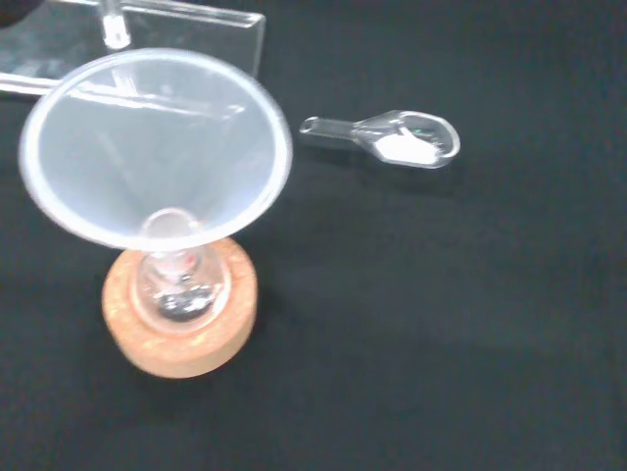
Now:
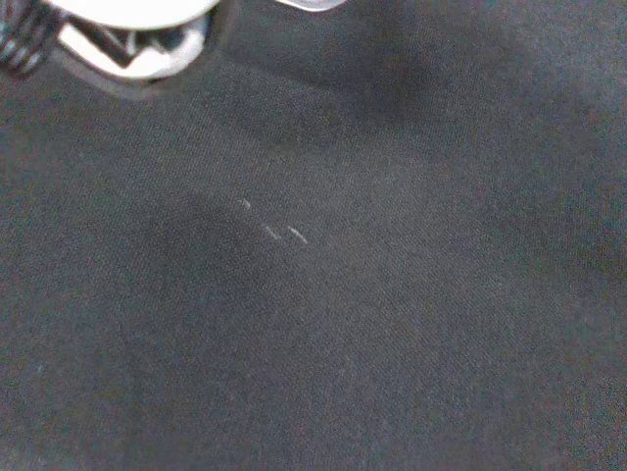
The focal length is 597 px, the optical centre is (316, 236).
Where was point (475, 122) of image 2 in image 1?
[509, 198]
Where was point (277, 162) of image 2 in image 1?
[438, 227]
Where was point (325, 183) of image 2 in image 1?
[458, 232]
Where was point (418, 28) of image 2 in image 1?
[476, 164]
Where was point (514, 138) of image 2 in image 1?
[527, 202]
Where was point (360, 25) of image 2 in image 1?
[452, 167]
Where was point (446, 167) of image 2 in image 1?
[502, 218]
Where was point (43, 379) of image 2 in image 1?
[386, 314]
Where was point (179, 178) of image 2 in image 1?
[405, 240]
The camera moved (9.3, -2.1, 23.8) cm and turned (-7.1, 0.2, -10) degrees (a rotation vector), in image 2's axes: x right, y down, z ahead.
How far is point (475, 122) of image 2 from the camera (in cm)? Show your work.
In image 1: (509, 198)
Lens distortion: small
Corrected for the turn = (509, 198) rotated by (7.1, -0.2, 10) degrees = (519, 158)
Disparity in x = 519 - 475 = 44 px
Pixels from centre = 519 - 316 = 203 px
Depth = (focal length * move right - pixels from centre * move ahead) / disparity = (597 * 9.3 - 203 * 23.8) / 44 = (5552.1 - 4831.4) / 44 = 720.7 / 44 = 16.4 cm
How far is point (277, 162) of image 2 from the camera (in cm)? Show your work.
In image 1: (438, 227)
Lens distortion: small
Corrected for the turn = (438, 227) rotated by (7.1, -0.2, 10) degrees = (443, 174)
Disparity in x = 443 - 277 = 166 px
Pixels from centre = 443 - 316 = 127 px
Depth = (focal length * move right - pixels from centre * move ahead) / disparity = (597 * 9.3 - 127 * 23.8) / 166 = (5552.1 - 3022.6) / 166 = 2529.5 / 166 = 15.2 cm
